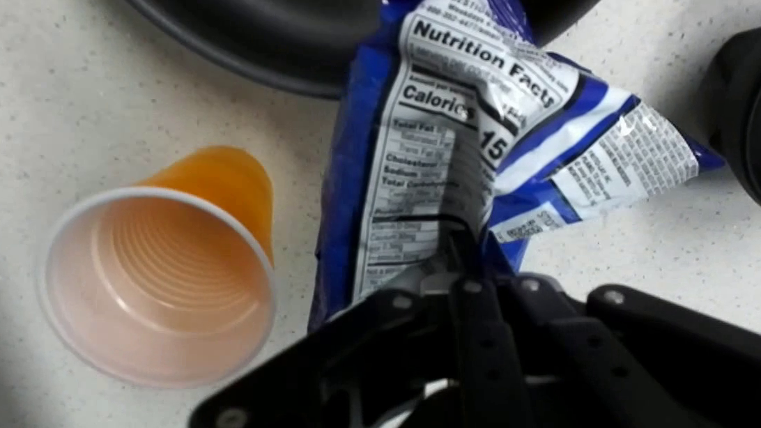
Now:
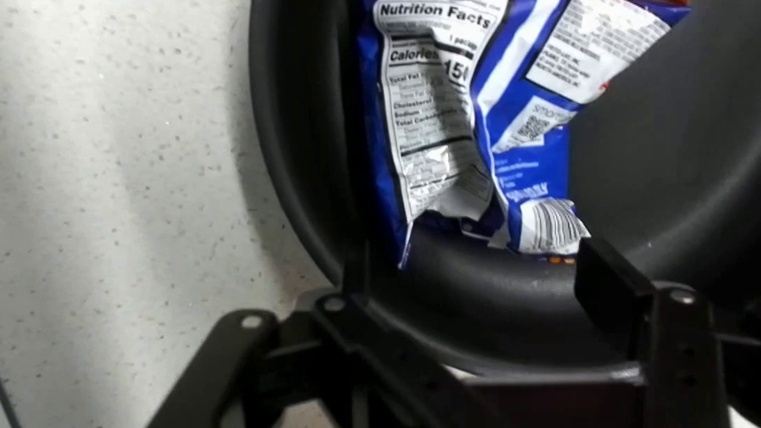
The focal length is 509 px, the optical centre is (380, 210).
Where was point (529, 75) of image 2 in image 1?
moved
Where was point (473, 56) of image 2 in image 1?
moved
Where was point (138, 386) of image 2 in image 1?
out of view
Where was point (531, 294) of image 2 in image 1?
[345, 42]
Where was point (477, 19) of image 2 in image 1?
moved
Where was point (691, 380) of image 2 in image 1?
on the gripper
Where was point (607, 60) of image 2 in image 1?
moved
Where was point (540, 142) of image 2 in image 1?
moved
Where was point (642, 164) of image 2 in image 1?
out of view
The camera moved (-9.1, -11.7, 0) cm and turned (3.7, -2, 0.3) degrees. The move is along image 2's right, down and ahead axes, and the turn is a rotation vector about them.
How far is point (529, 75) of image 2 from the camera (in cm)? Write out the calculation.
Match in image 1: it moved, so can't triangulate
Depth by eye ≈ 19.8 cm
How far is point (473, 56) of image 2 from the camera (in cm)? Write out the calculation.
Match in image 1: it moved, so can't triangulate
Depth by eye ≈ 18.8 cm
